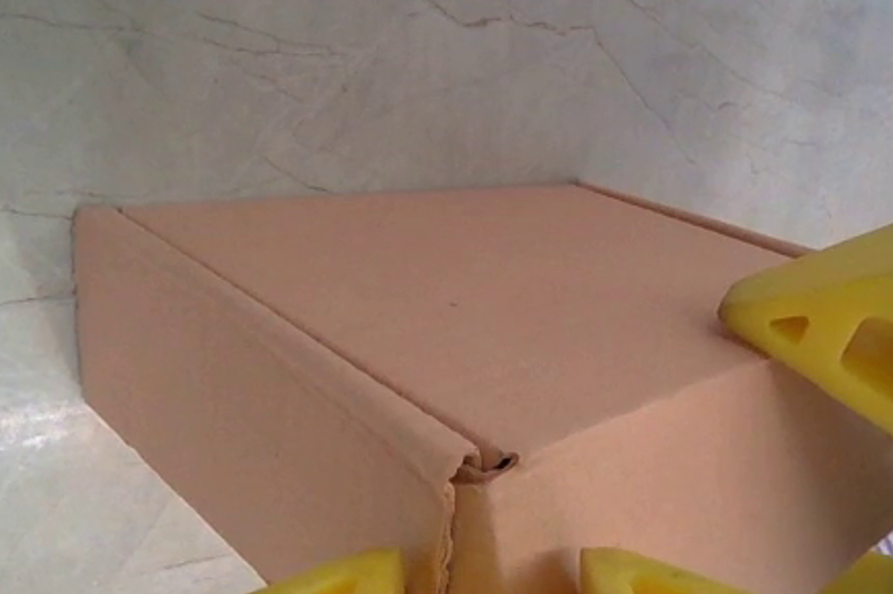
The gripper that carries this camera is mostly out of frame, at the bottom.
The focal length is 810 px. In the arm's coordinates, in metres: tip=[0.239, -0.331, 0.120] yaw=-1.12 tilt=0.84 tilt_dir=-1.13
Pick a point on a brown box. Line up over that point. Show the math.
Brown box: pixel (453, 307)
Spot straight below the gripper: (366, 507)
Gap right in the image ~ 0.031 m
Gap up in the image ~ 0.013 m
Image right, in the arm's axes = (cos(yaw), sin(yaw)) = (cos(-1.12), sin(-1.12)) = (0.436, -0.900)
Image up, in the arm's axes = (-sin(yaw), cos(yaw)) = (0.900, 0.436)
Move = gap right * image right + gap up * image up = 0.031 * (0.436, -0.900) + 0.013 * (0.900, 0.436) = (0.025, -0.022) m
New position = tip + move = (0.239, -0.331) + (0.025, -0.022) = (0.264, -0.353) m
Distance to move = sqrt(0.025**2 + (-0.022)**2) = 0.033 m
Lined up to begin with (within 0.02 m)? 0.033 >= 0.02, so no
